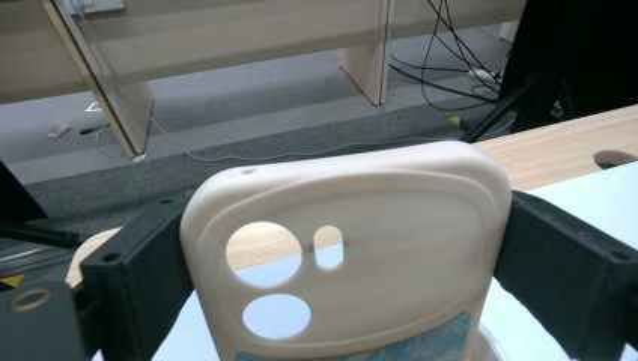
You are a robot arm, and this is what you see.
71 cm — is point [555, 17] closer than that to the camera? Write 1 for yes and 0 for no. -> 0
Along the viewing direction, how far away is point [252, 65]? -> 220.0 cm
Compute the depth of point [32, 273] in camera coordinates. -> 113.2 cm
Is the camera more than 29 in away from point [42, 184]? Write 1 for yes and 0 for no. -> 1
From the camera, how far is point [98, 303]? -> 6.2 cm
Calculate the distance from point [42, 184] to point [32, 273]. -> 46.2 cm
